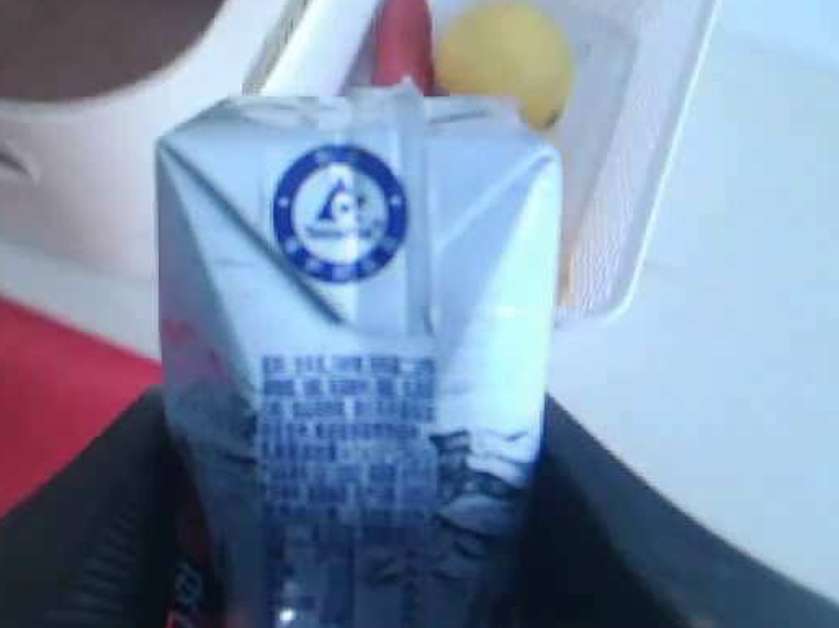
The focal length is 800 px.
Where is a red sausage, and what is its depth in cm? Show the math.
Location: (404, 20)
Endpoints: (376, 39), (430, 39)
Apparent size = 430 − 376 = 54 px
Physical size ≈ 2.6 cm
Depth = focal length × physical size / apparent size = 800 × 2.6 / 54 = 38.5 cm
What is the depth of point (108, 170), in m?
0.264
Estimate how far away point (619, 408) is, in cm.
34.5
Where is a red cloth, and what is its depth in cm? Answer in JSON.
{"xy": [15, 388], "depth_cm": 33.1}
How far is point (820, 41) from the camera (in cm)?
41.3
